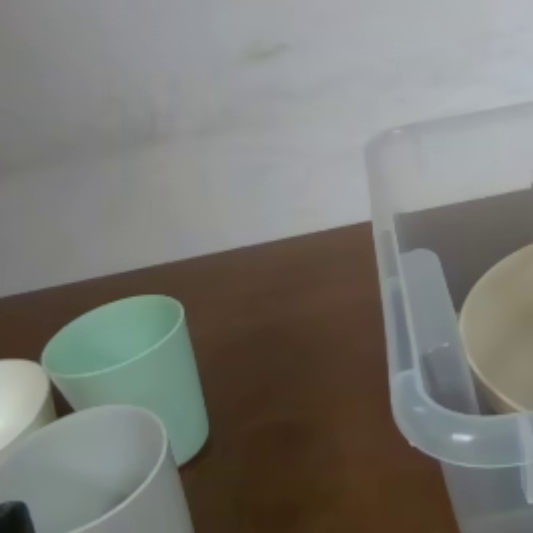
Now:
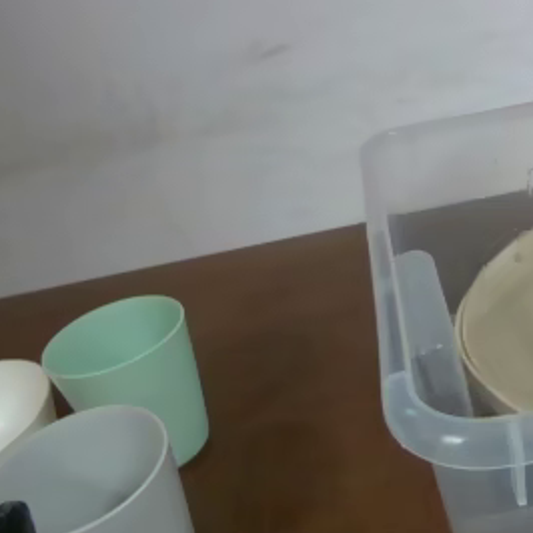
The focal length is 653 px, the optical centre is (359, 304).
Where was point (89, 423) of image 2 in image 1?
[88, 423]
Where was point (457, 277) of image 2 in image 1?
[460, 277]
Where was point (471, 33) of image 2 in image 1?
[472, 32]
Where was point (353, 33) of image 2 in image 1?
[354, 32]
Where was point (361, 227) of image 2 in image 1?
[365, 226]
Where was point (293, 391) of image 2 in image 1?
[294, 391]
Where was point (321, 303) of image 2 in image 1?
[322, 303]
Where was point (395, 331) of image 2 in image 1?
[399, 329]
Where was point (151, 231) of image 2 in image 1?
[151, 230]
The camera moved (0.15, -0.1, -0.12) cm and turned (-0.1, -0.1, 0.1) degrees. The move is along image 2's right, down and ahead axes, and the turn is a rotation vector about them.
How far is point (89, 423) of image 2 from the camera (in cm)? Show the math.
In image 1: (88, 423)
Lens distortion: small
Corrected for the turn = (88, 423) rotated by (0.1, 0.1, -0.1) degrees = (90, 422)
Disparity in x = 90 − 89 = 1 px, too small to triangulate
Estimated depth ≈ 28.4 cm
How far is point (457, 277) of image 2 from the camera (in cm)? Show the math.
In image 1: (460, 277)
Lens distortion: small
Corrected for the turn = (460, 277) rotated by (0.1, 0.1, -0.1) degrees = (461, 276)
Disparity in x = 461 − 457 = 4 px, too small to triangulate
Estimated depth ≈ 41.9 cm
